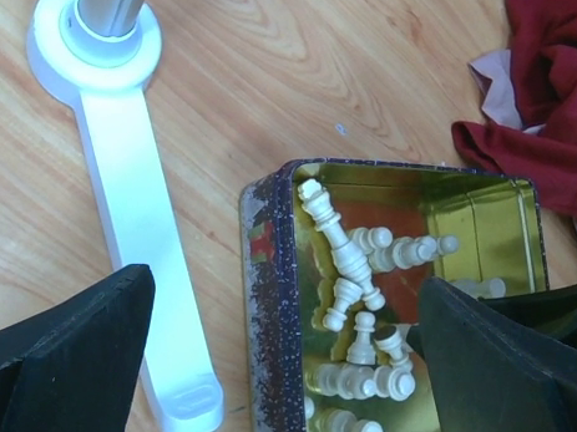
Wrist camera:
what depth is the point at (424, 213) at
In m, please.
=> 0.35 m.
What is the depth value of the point at (82, 270)? In m, please.
=> 0.25 m.
What's the distance from my viewpoint to the point at (56, 0)? In m, please.
=> 0.23 m.
For the point at (186, 387) and the point at (552, 89), whose distance to the camera is larger?
=> The point at (552, 89).
